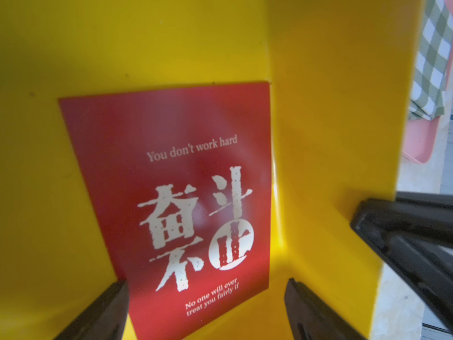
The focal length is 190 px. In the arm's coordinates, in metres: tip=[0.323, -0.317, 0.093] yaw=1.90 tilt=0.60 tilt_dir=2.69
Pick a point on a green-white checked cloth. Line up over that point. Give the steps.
Green-white checked cloth: pixel (426, 108)
Where the gripper would land: (191, 273)
Offset right in the picture ≈ 0.400 m
Offset up in the picture ≈ 0.140 m
Picture right, in the arm's axes = (cos(yaw), sin(yaw)) = (cos(1.90), sin(1.90)) = (-0.323, 0.946)
Picture up, in the arm's axes = (-sin(yaw), cos(yaw)) = (-0.946, -0.323)
Move = offset right × picture right + offset up × picture up = 0.400 × (-0.323, 0.946) + 0.140 × (-0.946, -0.323) = (-0.262, 0.333) m
New position = tip + move = (0.323, -0.317) + (-0.262, 0.333) = (0.061, 0.016) m
Length of the move = √((-0.262)² + 0.333²) = 0.424 m
Lined up to begin with (within 0.02 m)? 0.424 ≥ 0.02, so no
